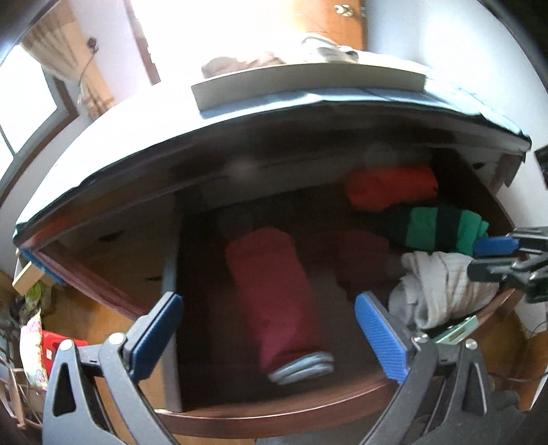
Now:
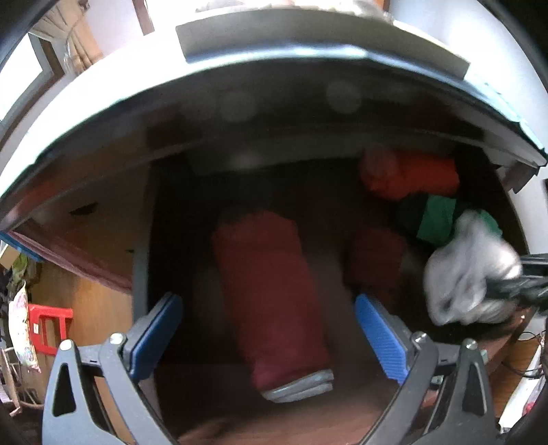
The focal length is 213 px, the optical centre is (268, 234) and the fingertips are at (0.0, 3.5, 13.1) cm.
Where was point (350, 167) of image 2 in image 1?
[337, 188]
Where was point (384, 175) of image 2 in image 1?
[365, 190]
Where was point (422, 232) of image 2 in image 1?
[408, 237]
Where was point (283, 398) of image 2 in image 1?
[286, 378]
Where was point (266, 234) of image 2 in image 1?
[269, 243]
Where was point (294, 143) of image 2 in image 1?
[287, 173]
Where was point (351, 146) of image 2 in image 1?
[336, 170]
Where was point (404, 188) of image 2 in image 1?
[385, 199]
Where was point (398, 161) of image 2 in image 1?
[377, 175]
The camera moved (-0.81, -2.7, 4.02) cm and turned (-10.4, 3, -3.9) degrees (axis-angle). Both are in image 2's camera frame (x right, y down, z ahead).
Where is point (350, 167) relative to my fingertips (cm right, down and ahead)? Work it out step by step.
In image 1: (337, 188)
Lens distortion: too large to triangulate
Depth by eye: about 23.3 cm
Right of the camera: about 10.0 cm
Down from the camera: about -8.1 cm
From the fingertips = (right, down, depth) - fingertips = (10.0, -8.1, 23.3) - (0.0, 3.5, 13.1) = (10.0, -11.6, 10.2) cm
If I closed now, would that point be between the fingertips? no
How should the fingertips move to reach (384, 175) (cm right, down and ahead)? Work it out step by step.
In image 1: (365, 190)
Lens distortion: too large to triangulate
Depth by eye: about 19.0 cm
Right of the camera: about 12.0 cm
Down from the camera: about -6.1 cm
From the fingertips = (right, down, depth) - fingertips = (12.0, -6.1, 19.0) - (0.0, 3.5, 13.1) = (12.0, -9.6, 5.9) cm
If I closed now, would that point be between the fingertips? no
